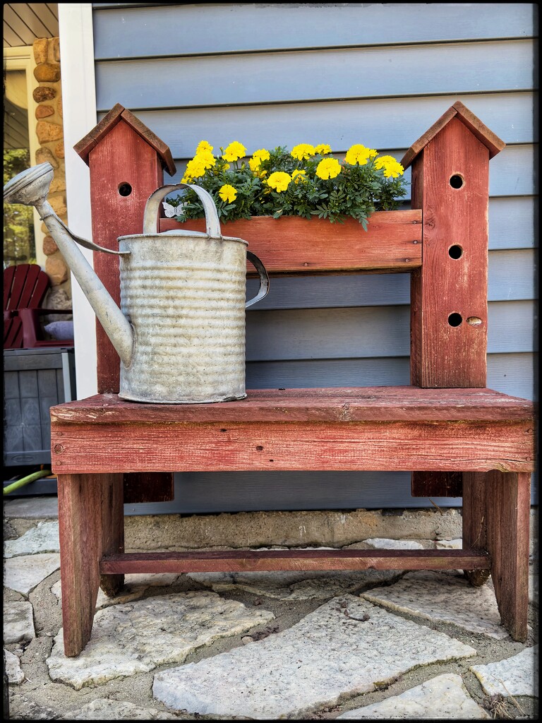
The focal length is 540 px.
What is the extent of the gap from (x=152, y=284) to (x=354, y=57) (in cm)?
121

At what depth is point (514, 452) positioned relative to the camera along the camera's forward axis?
129cm

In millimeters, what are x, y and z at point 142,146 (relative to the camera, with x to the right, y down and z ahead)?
(-387, -646, 1617)

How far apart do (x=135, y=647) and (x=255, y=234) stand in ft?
3.83

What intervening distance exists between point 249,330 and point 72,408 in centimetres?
84

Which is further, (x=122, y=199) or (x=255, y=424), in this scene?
(x=122, y=199)

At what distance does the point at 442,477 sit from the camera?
172cm

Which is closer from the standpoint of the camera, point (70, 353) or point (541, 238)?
point (541, 238)

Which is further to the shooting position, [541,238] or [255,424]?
[541,238]

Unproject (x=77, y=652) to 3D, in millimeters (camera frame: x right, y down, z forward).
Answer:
(-465, 700, 1296)

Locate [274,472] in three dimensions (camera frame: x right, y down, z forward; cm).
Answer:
(1, 42, 202)

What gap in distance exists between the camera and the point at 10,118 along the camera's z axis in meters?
4.00

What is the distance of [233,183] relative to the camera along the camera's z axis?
1.59 meters

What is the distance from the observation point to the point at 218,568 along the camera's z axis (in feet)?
4.82

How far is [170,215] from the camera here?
184 cm

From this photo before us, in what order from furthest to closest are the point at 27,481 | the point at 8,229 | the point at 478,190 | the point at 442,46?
the point at 8,229 > the point at 27,481 > the point at 442,46 > the point at 478,190

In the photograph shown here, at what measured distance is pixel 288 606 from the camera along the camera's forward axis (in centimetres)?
153

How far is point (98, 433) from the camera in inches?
50.6

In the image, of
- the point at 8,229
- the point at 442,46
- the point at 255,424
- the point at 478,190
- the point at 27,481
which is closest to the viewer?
the point at 255,424

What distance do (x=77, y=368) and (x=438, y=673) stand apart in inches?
58.9

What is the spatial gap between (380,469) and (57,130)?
10.6 ft

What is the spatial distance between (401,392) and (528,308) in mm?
777

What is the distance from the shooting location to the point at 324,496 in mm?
2029
